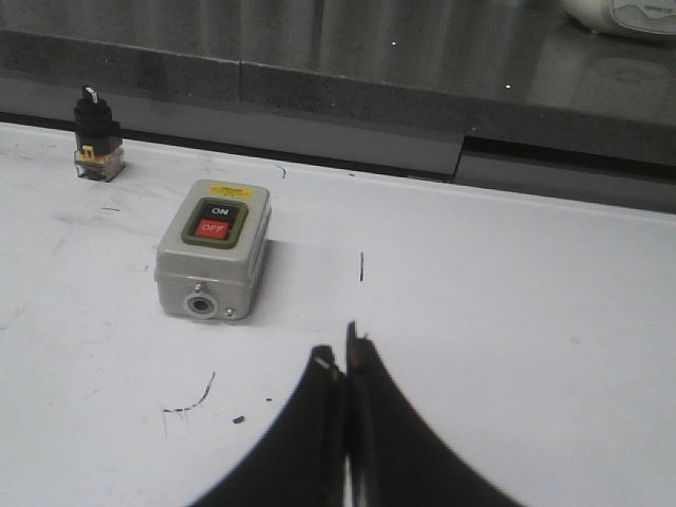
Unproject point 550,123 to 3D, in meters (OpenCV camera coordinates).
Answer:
(0.202, -0.111, 0.490)

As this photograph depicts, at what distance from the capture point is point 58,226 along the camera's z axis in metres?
0.396

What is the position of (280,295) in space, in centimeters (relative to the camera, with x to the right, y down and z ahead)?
(-3.8, 3.8, 36.4)

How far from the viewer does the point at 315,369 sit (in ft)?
0.319

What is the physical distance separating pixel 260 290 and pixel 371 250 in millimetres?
105

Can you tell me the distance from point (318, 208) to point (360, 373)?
0.379 metres

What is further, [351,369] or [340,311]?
[340,311]

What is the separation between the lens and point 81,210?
41.8 cm

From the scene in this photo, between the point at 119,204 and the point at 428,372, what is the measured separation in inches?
11.13

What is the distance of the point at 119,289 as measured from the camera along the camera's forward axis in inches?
13.63

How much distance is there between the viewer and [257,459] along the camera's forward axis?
0.070 meters

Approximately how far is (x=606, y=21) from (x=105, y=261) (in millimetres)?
822

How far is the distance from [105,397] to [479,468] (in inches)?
7.83

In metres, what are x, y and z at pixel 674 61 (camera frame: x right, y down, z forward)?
(0.485, -0.256, 0.747)

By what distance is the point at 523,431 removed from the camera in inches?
11.53

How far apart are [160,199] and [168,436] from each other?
0.776 ft

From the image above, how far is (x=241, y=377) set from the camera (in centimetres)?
30.0

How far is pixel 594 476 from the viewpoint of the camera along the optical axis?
275 millimetres

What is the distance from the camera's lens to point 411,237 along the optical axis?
1.472ft

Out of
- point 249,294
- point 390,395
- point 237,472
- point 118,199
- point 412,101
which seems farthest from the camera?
point 412,101

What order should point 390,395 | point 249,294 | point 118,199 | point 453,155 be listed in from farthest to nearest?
point 453,155, point 118,199, point 249,294, point 390,395

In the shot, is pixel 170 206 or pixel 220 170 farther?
pixel 220 170

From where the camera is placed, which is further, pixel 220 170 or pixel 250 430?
pixel 220 170
